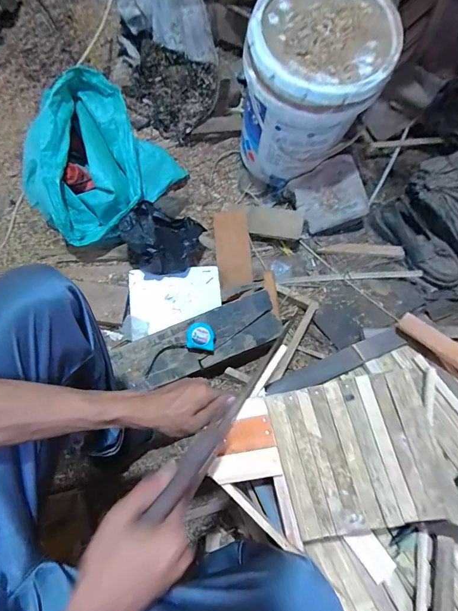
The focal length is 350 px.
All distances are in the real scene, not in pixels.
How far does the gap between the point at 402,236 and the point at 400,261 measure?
0.252 ft

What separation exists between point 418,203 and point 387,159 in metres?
0.20

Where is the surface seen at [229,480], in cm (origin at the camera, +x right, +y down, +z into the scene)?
(-0.1, 19.5, 37.5)

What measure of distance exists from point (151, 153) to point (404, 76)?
85.4 cm

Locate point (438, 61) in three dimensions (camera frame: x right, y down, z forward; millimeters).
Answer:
(631, -745, 1234)

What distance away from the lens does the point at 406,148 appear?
113.0cm

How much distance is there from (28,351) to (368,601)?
1.503 feet

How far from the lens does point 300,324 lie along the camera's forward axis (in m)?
0.87

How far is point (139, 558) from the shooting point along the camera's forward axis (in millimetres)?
247

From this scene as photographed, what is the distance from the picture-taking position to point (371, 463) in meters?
0.38

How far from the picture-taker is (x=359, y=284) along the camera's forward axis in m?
0.95

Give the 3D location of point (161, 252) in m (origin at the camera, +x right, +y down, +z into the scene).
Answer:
(-0.161, -0.119, 0.801)

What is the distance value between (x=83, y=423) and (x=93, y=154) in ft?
2.54

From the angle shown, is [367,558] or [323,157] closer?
[367,558]

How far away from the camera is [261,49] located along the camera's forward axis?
0.75 metres

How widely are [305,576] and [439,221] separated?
933mm

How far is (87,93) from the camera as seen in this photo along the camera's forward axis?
2.952 feet

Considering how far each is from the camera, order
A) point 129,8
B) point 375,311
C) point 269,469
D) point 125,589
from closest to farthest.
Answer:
point 125,589 < point 269,469 < point 375,311 < point 129,8

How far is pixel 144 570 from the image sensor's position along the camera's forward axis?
0.24m

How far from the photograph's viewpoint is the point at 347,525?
1.172 feet

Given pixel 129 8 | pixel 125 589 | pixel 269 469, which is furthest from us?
pixel 129 8

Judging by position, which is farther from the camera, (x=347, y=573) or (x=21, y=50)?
(x=21, y=50)
